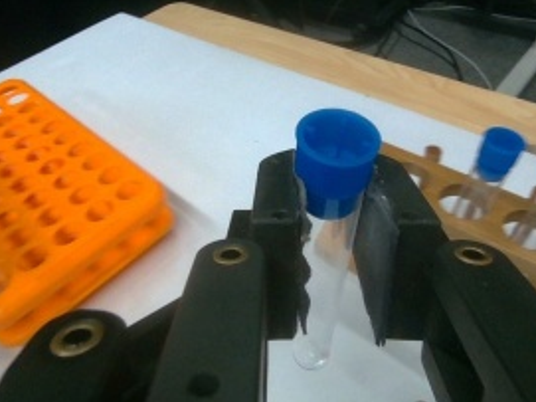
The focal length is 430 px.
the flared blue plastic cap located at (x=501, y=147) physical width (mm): 14
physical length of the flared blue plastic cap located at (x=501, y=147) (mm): 21
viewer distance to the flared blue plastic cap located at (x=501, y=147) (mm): 169
